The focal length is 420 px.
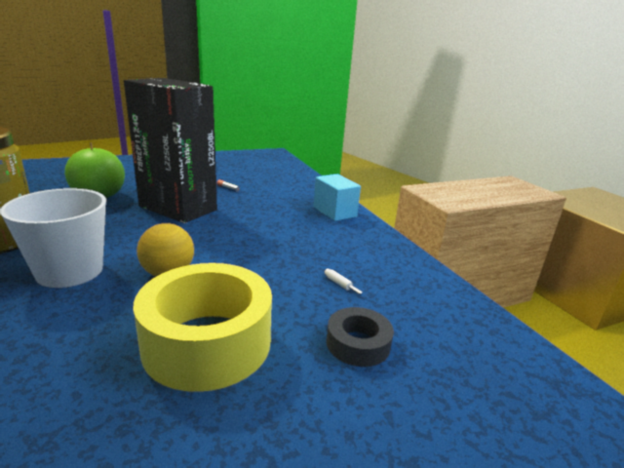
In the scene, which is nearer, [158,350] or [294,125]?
[158,350]

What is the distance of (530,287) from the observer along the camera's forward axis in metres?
1.70

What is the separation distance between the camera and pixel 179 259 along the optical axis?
0.42 metres

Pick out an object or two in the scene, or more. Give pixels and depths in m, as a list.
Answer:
- plug [341, 281]: 0.448 m
- block [336, 197]: 0.592 m
- cup [59, 241]: 0.388 m

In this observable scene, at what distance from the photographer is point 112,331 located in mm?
364

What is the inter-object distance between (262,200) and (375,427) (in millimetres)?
435

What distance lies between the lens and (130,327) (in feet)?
1.21

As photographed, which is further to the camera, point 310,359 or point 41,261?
point 41,261

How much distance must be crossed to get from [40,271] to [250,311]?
231 mm

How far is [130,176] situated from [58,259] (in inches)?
13.93

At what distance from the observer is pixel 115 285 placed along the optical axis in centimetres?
42.7

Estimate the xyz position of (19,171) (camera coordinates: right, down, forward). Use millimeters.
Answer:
(-321, -69, 460)

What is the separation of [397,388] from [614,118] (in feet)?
7.96

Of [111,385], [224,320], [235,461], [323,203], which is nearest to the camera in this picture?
[235,461]

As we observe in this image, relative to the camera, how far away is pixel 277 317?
0.40m

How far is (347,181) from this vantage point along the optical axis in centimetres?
61.9

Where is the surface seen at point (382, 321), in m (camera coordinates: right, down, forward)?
(0.063, 0.077, 0.371)

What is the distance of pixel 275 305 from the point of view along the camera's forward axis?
41.3cm
